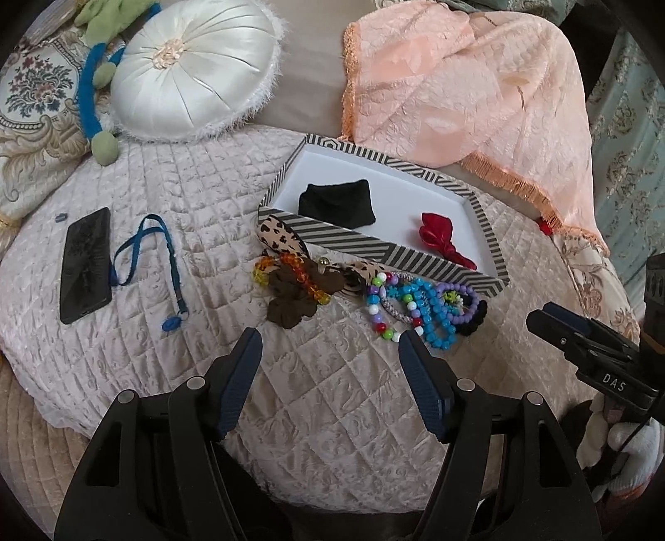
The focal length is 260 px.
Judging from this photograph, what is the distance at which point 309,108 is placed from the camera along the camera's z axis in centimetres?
49.9

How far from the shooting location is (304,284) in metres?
0.209

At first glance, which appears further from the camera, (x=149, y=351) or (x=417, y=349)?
(x=149, y=351)

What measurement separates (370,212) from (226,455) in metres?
0.305

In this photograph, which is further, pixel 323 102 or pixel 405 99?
pixel 323 102

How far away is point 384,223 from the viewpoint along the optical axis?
0.340 meters

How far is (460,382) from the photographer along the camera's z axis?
0.074 meters

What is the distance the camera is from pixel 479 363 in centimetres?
23.4

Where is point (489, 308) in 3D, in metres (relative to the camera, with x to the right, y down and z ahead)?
(0.213, 0.047, 0.292)

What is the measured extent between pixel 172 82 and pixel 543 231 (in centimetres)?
98.7

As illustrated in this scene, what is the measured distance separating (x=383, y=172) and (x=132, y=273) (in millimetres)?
413

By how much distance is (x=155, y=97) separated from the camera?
302 mm

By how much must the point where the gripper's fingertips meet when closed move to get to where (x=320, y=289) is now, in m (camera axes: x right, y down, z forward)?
(-0.007, -0.021, 0.083)

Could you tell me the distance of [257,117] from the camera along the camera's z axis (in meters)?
0.516

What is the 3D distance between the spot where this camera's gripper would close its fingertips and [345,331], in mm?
99

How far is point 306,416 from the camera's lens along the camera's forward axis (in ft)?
0.592

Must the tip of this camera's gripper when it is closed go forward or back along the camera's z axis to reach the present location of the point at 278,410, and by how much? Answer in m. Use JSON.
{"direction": "forward", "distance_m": 0.048}

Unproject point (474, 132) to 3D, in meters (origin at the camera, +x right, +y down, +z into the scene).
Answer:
(0.314, -0.302, 0.429)

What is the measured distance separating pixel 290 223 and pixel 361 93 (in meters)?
0.365

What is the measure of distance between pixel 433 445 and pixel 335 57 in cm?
66.5

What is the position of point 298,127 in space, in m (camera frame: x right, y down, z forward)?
(-0.072, -0.343, 0.533)

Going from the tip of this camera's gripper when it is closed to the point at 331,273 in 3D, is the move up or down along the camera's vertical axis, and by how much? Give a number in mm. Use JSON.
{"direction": "up", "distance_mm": 34}

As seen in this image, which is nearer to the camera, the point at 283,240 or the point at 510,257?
the point at 283,240

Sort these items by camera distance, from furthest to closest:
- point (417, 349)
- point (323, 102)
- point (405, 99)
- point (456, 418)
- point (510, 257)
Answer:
point (323, 102), point (405, 99), point (510, 257), point (417, 349), point (456, 418)

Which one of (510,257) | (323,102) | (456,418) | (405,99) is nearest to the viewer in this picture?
(456,418)

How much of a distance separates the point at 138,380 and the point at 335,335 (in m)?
0.187

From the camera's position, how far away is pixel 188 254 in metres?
0.230
